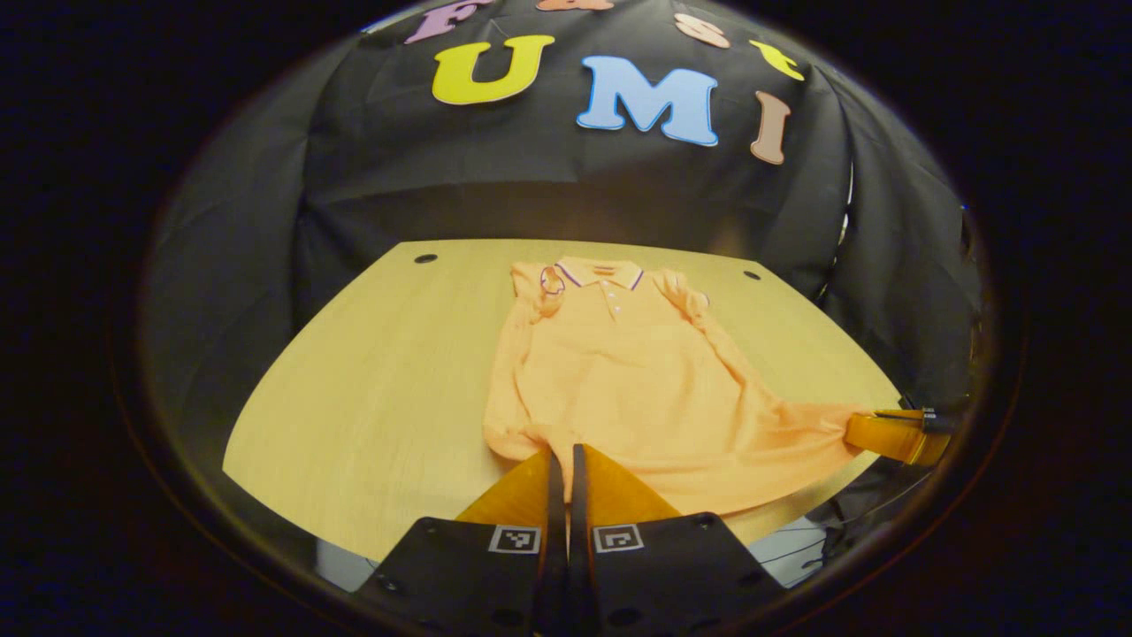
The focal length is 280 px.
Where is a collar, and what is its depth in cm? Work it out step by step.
Pixel: (587, 271)
Opposite edges: (561, 270), (642, 276)
Size in pixels = sqrt((642 - 561)**2 + (276 - 270)**2) = 81 px
True size ~ 17.3 cm
Depth = focal length * true size / size in pixels = 280 * 17.3 / 81 = 59.8 cm
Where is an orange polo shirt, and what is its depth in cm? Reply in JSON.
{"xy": [623, 374], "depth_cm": 34.1}
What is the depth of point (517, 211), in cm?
70.6
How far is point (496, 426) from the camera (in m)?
0.244
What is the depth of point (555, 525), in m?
0.068
